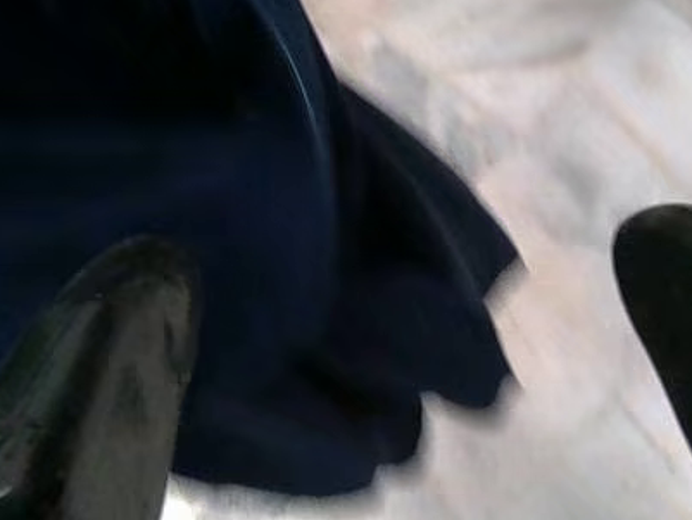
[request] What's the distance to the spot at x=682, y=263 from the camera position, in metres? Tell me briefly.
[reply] The spot at x=682, y=263 appears at a camera distance of 0.09 m.
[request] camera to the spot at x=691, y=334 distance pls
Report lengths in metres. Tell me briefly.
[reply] The camera sees the spot at x=691, y=334 at a depth of 0.08 m.
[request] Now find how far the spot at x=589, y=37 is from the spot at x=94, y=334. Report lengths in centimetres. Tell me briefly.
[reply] Measured point to point, the spot at x=94, y=334 and the spot at x=589, y=37 are 82 cm apart.
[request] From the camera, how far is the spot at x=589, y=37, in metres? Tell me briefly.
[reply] In camera coordinates, the spot at x=589, y=37 has a depth of 0.78 m.
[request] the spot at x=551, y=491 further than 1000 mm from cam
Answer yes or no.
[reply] No.
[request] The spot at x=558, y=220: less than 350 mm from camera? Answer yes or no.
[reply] No.
